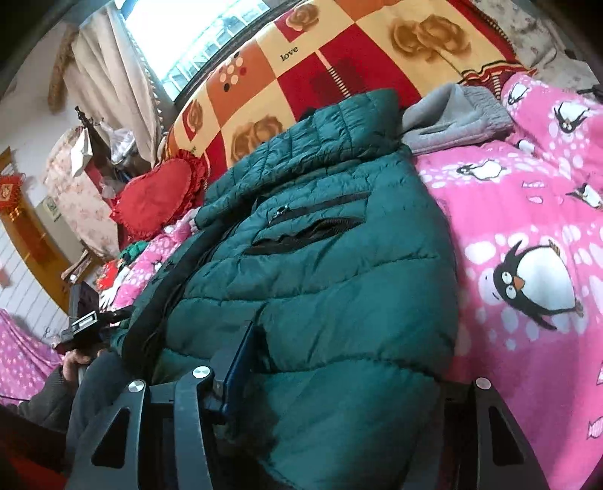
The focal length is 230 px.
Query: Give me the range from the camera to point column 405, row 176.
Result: 16.0cm
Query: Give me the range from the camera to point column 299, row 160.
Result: 29.6cm
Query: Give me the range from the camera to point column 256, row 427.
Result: 7.7cm
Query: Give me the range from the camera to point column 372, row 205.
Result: 14.8cm
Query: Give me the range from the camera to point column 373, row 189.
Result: 17.0cm
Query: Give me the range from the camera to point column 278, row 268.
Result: 14.5cm
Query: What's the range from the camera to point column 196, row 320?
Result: 15.7cm
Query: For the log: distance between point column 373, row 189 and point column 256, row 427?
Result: 17.3cm
